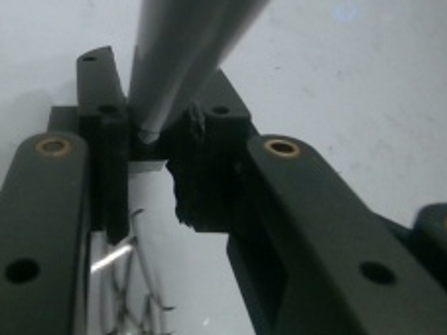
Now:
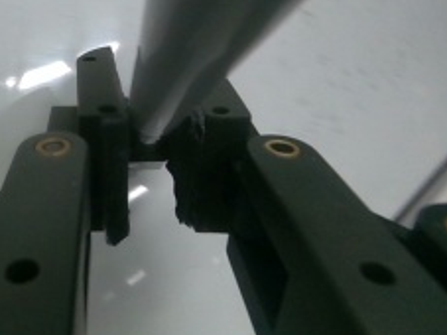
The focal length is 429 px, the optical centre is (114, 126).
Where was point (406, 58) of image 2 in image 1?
hidden
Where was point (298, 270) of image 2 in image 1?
on the gripper
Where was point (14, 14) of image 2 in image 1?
hidden
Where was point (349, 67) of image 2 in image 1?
hidden
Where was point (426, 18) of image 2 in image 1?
out of view
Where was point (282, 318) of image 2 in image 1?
on the gripper
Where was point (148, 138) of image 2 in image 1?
on the gripper
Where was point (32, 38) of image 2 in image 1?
hidden
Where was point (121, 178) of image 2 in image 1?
on the gripper
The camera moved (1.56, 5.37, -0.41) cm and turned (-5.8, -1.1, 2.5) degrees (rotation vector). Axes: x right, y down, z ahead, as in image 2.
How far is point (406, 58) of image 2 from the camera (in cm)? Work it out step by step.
In image 1: hidden, so can't triangulate
Estimated depth ~ 22.0 cm
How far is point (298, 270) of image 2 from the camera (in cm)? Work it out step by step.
In image 1: it moves with the camera, so can't triangulate
Estimated depth ~ 6.0 cm
